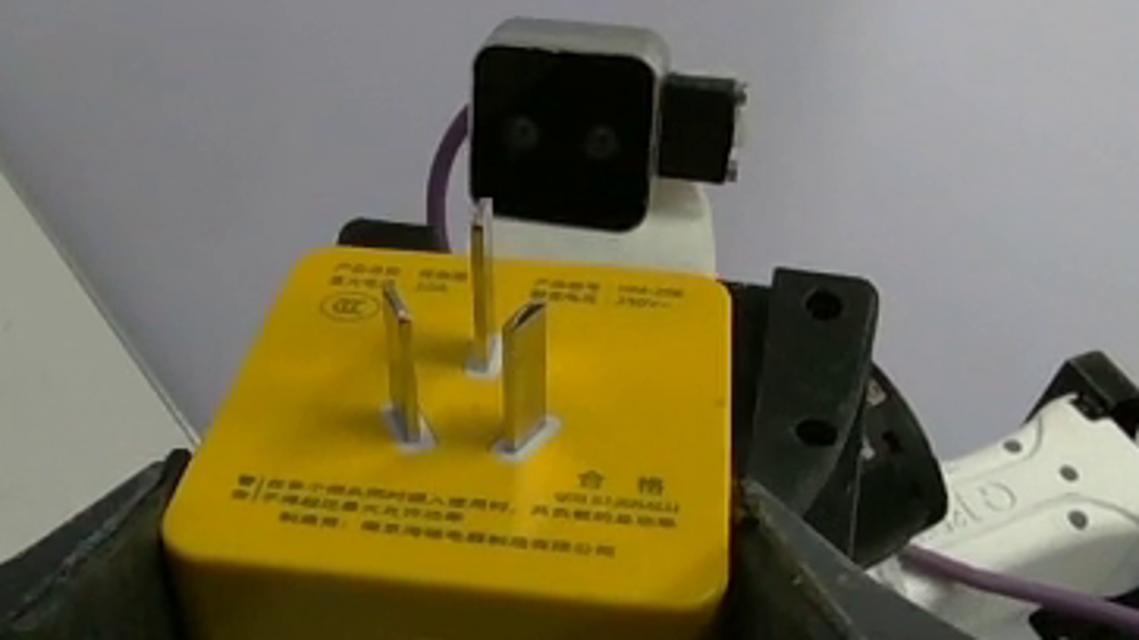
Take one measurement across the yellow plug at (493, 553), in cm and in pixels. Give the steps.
Physical span: about 5.8 cm
Opposite edges: (173, 508), (723, 586)
Span in pixels = sqrt((723 - 173)^2 + (586 - 508)^2) = 556 px
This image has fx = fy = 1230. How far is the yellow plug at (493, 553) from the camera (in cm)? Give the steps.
Distance from the camera = focal length * physical span / span in pixels = 1230 * 5.8 / 556 = 12.8 cm
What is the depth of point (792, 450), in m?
0.212
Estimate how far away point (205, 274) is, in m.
0.855
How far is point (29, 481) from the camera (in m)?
0.582
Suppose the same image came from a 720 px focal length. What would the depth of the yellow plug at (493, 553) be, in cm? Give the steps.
Distance from the camera = focal length * physical span / span in pixels = 720 * 5.8 / 556 = 7.5 cm
